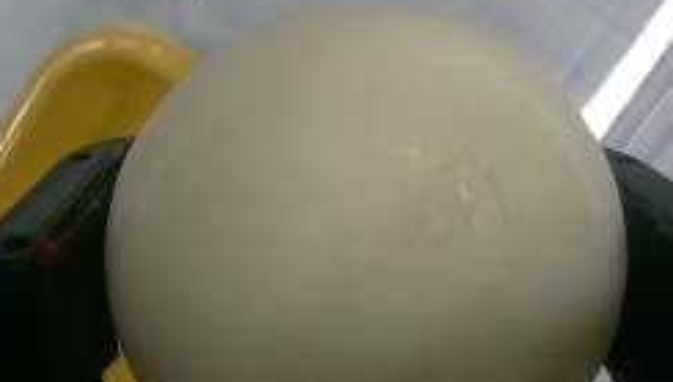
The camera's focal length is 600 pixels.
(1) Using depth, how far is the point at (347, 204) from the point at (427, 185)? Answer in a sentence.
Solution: I'd say 9 mm.
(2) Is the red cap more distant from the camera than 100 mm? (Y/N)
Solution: I'd need a view that shows the red cap, and this one doesn't.
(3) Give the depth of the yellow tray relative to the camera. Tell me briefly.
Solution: 131 mm.
